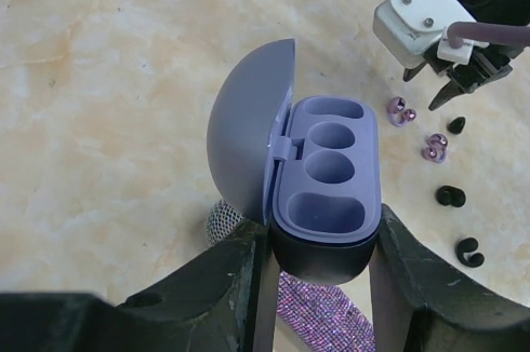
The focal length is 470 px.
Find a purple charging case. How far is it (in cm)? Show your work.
Pixel: (290, 153)
Opposite edges: (230, 75), (373, 244)
Size in pixels = √((373 − 230)² + (244 − 75)²) = 221 px
Actual size ≈ 5.7 cm
Distance from the camera = focal length × actual size ÷ size in pixels = 470 × 5.7 ÷ 221 = 12.1 cm
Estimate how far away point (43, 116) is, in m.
0.307
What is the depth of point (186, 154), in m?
0.341
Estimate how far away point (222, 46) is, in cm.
40.1
